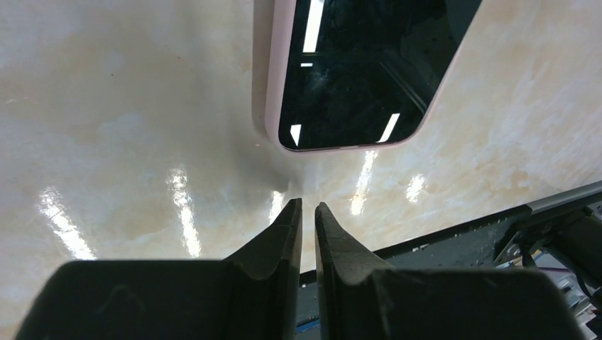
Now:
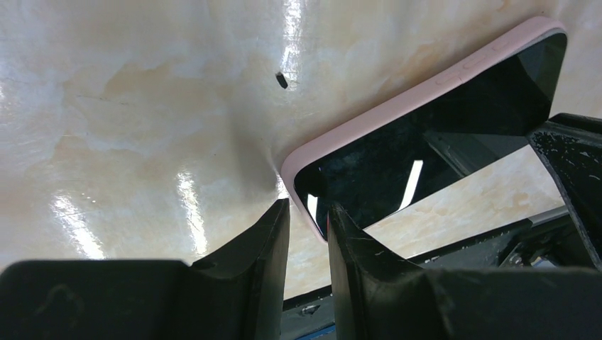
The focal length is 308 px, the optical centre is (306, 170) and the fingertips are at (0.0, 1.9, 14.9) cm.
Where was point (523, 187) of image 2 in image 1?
[523, 164]
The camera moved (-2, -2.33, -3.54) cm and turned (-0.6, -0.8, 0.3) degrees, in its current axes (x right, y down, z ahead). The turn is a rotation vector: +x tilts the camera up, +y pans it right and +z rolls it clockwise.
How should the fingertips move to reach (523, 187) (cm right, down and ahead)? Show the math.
In image 1: (523, 164)
Lens distortion: small
Without the rotation = (523, 164) rotated by (0.6, 0.8, -0.3) degrees = (530, 160)
Shift in y = 160 - 187 = -27 px
Pixels from centre = 160 - 170 = -10 px
Depth = (focal length · move down - pixels from centre · move ahead) / shift = (308 · (-2.33) - (-10) · (-3.54)) / (-27) = (-717.64 - 35.4) / (-27) = -753.04 / (-27) = 27.9 cm
Right of the camera ≈ 20.0 cm
Down from the camera ≈ 1.6 cm
Offset = (right, down, depth) - fingertips = (20.0, 1.6, 27.9) - (0.0, 1.9, 14.9) = (20.0, -0.3, 13.0) cm
Between the fingers? no
